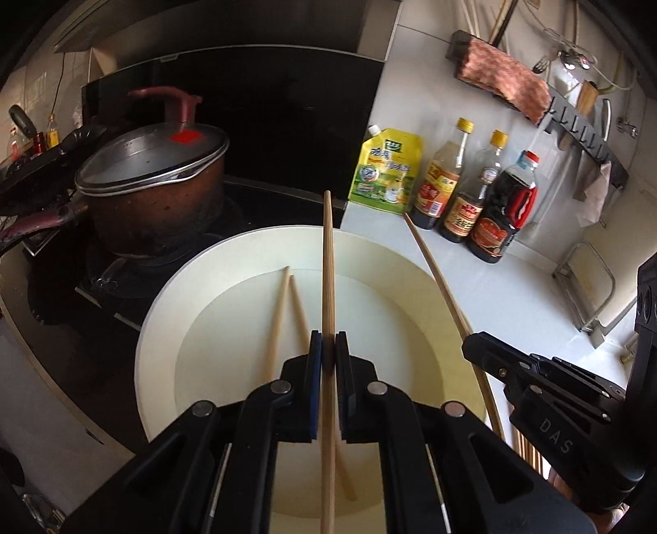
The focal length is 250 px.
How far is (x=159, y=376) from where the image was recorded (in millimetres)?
152

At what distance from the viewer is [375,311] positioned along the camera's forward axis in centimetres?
28.1

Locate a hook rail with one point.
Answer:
(580, 131)

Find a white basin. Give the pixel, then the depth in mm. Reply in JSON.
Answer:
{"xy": [164, 304], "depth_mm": 174}

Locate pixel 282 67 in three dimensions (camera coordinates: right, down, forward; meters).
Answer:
(-0.079, -0.360, 0.320)

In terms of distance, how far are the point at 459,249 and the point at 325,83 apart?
41.5 cm

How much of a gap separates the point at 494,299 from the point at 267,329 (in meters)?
0.39

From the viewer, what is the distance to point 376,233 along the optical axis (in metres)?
0.44

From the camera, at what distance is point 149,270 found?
24.1 cm

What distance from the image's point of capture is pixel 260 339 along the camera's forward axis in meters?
0.23

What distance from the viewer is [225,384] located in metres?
0.19

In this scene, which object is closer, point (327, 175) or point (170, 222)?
point (170, 222)

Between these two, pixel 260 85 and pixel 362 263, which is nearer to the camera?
pixel 362 263

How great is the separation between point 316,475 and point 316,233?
0.24 m

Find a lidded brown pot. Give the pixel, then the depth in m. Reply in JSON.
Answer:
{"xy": [156, 181], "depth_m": 0.167}

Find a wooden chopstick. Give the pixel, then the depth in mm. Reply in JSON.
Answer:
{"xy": [327, 263], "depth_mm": 157}

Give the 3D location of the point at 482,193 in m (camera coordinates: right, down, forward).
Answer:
(0.307, -0.163, 0.415)

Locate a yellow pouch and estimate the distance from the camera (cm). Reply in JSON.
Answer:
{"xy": [386, 173], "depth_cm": 47.7}

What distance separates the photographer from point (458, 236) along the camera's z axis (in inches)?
18.81

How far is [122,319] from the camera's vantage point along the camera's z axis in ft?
0.72

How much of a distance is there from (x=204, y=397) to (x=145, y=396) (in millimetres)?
63

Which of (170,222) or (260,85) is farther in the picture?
(260,85)
